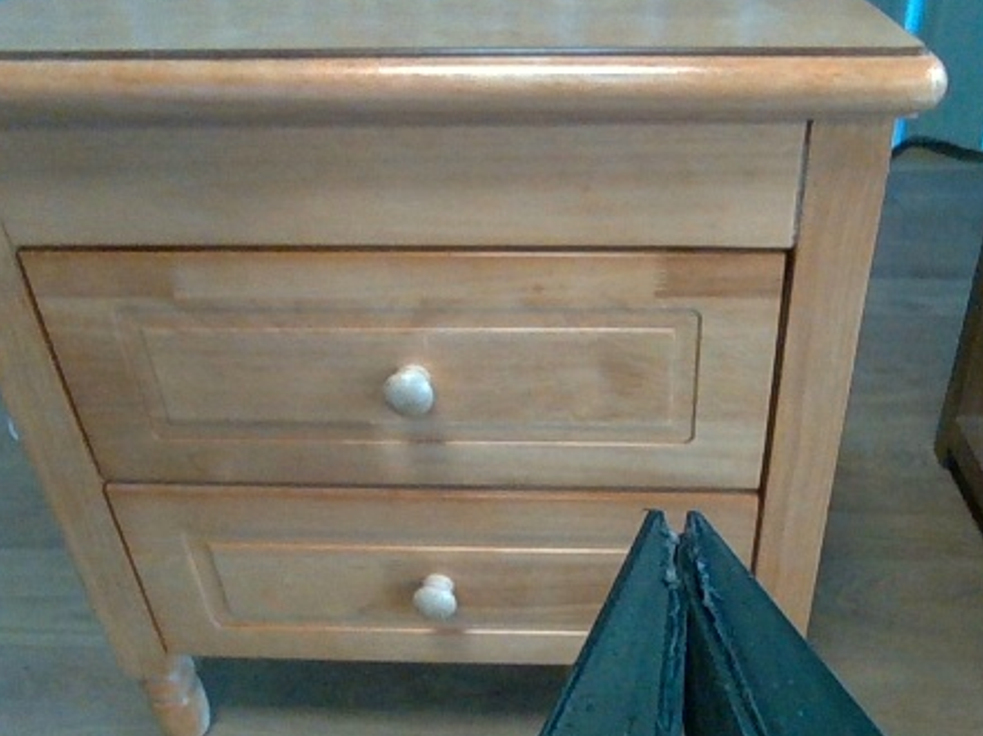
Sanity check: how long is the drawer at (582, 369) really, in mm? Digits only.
370
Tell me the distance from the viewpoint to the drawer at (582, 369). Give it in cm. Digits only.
45.1
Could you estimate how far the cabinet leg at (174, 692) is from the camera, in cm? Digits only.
61.2
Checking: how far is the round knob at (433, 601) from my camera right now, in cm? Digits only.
52.5
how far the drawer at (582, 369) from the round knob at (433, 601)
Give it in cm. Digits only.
18.2
